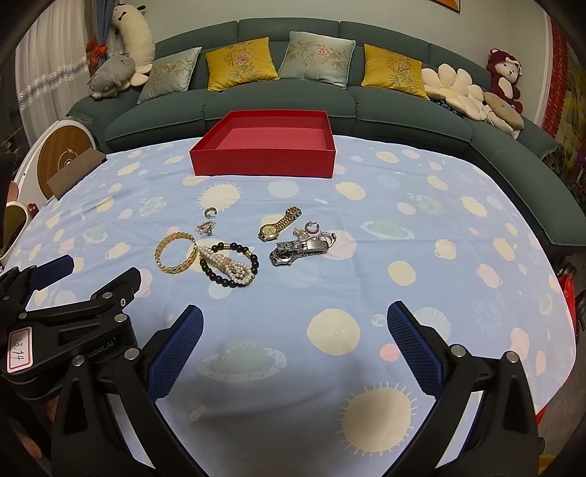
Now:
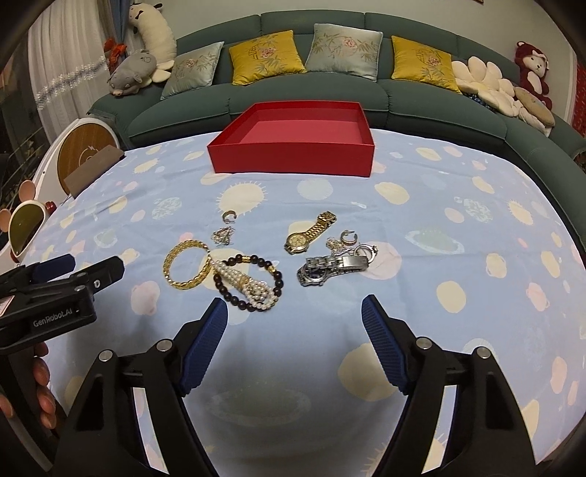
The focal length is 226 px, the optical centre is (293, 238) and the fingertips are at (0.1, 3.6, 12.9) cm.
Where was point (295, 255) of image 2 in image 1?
[267, 242]
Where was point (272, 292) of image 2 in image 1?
[250, 270]
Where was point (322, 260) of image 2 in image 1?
[290, 244]
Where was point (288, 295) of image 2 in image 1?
[262, 273]
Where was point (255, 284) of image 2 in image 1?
[236, 265]
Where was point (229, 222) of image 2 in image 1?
[211, 217]
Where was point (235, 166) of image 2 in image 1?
[213, 169]
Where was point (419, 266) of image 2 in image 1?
[372, 249]
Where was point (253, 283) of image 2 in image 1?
[234, 263]
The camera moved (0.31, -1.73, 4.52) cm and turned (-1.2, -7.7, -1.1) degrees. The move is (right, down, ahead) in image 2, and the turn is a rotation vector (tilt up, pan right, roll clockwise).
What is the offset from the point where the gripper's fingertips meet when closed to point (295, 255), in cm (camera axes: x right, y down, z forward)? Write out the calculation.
Match in image 1: (267, 242)
Lens distortion: small
Corrected for the turn = (267, 242) rotated by (1.2, 7.7, 1.1) degrees = (297, 237)
Disparity in y = 237 − 255 = -18 px
Pixels from centre = 237 − 238 = -1 px
Depth = (focal length × move down − pixels from centre × move ahead) ÷ disparity = (226 × (-1.73) − (-1) × 4.52) ÷ (-18) = (-390.98 − (-4.52)) ÷ (-18) = -386.46 ÷ (-18) = 21.5 cm
Right of the camera = (x − centre x) × depth ÷ focal length = (295 − 293) × 21.5 ÷ 226 = 0.2 cm
Down from the camera = (y − centre y) × depth ÷ focal length = (255 − 238) × 21.5 ÷ 226 = 1.6 cm
Offset = (right, down, depth) − fingertips = (0.2, 1.6, 21.5) − (0.1, 3.6, 12.9) = (0.1, -2.0, 8.6) cm
Would the fingertips close on that exact spot? no
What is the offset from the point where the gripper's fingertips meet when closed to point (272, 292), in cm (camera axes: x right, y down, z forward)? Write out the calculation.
Match in image 1: (250, 270)
Lens distortion: small
Corrected for the turn = (250, 270) rotated by (1.2, 7.7, 1.1) degrees = (280, 264)
Disparity in y = 264 − 292 = -28 px
Pixels from centre = 264 − 238 = 26 px
Depth = (focal length × move down − pixels from centre × move ahead) ÷ disparity = (226 × (-1.73) − 26 × 4.52) ÷ (-28) = (-390.98 − 117.52) ÷ (-28) = -508.5 ÷ (-28) = 18.2 cm
Right of the camera = (x − centre x) × depth ÷ focal length = (272 − 293) × 18.2 ÷ 226 = -1.7 cm
Down from the camera = (y − centre y) × depth ÷ focal length = (292 − 238) × 18.2 ÷ 226 = 4.3 cm
Offset = (right, down, depth) − fingertips = (-1.7, 4.3, 18.2) − (0.1, 3.6, 12.9) = (-1.8, 0.7, 5.3) cm
Would the fingertips close on that exact spot? no
